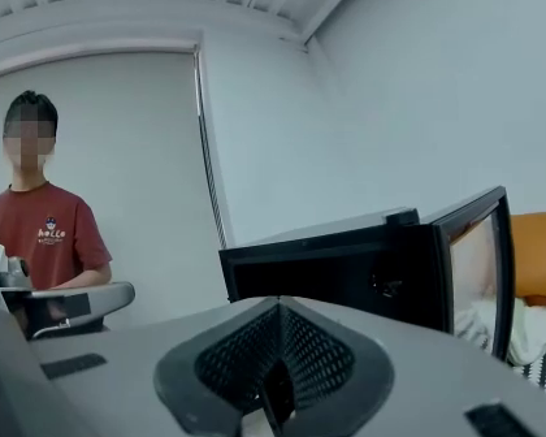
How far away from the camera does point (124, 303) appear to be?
0.577 ft

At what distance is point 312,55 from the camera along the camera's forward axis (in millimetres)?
1495

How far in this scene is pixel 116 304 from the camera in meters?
0.171

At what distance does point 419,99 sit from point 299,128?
821mm

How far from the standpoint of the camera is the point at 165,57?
3.687 feet

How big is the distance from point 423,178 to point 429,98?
19.86 inches

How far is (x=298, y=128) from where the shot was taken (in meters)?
1.305

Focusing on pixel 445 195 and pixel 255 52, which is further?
pixel 255 52

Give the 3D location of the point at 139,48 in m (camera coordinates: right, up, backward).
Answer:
(-1.024, 1.252, -1.024)

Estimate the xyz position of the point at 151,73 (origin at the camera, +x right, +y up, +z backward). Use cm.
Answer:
(-88.0, 101.3, -107.5)

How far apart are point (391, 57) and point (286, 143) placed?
0.974m

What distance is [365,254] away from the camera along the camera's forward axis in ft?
0.831

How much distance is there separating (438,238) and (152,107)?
1519 millimetres

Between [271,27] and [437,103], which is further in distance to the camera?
[271,27]

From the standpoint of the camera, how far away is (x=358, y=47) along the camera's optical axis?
1.148 m

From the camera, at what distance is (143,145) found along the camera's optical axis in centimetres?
103.7

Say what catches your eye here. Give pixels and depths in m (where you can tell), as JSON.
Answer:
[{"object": "person", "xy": [40, 223]}, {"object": "fridge", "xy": [328, 262], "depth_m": 0.298}]
